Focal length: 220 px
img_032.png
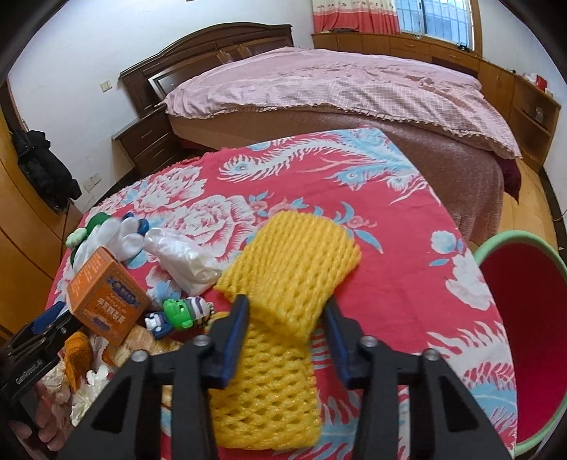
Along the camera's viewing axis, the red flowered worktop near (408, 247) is 141 millimeters out.
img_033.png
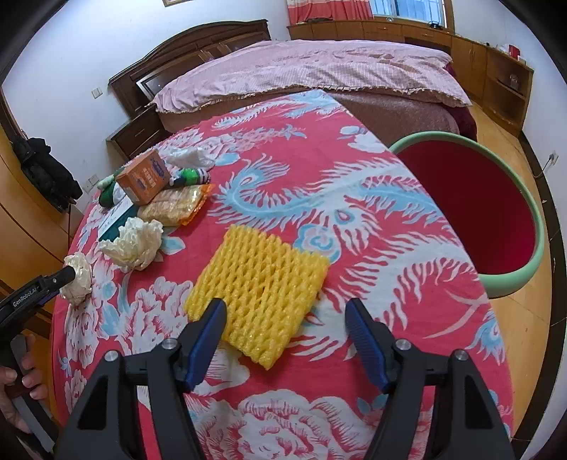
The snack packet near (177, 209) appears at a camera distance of 192 millimeters.
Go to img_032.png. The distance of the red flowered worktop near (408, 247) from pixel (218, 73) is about 1813 millimeters.
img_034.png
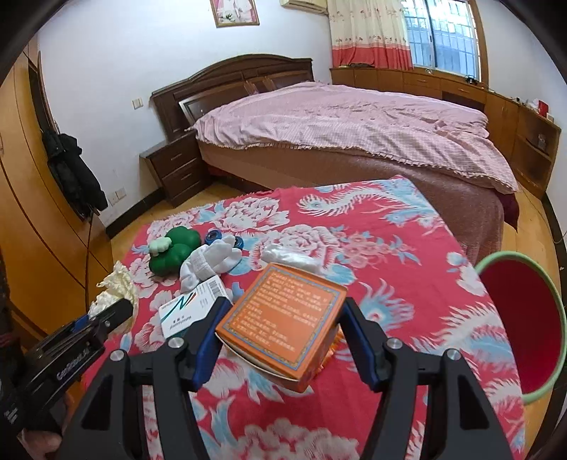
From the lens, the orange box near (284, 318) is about 89 millimeters away.
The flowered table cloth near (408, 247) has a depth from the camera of 245 millimeters.
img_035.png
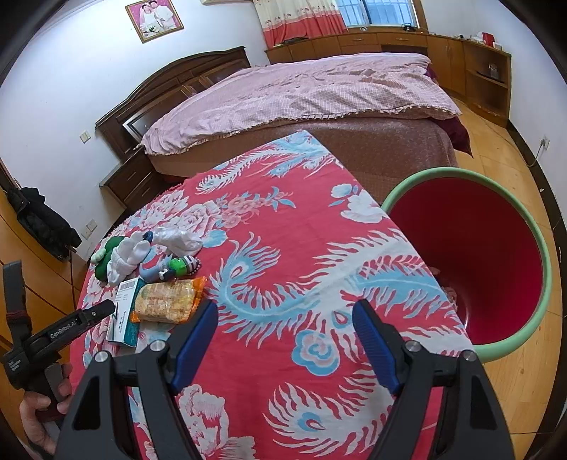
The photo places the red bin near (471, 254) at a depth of 271 millimeters.
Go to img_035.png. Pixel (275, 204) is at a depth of 252 millimeters.
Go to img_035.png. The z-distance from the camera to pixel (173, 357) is 67 millimeters.
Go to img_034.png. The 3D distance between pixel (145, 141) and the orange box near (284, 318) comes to 2033 millimeters.
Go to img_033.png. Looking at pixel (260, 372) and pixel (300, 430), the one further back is pixel (260, 372).
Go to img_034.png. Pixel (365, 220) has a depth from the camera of 295 millimeters.
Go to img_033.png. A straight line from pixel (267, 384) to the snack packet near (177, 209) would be 172 millimeters long.
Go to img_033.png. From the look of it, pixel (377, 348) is 74 millimeters from the camera.
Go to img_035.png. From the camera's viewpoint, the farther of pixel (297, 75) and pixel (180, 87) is pixel (180, 87).
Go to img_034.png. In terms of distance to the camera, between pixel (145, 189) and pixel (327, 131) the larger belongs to pixel (145, 189).
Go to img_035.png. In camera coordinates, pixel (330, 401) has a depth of 116 millimeters.
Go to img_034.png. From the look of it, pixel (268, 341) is 82 millimeters from the camera.
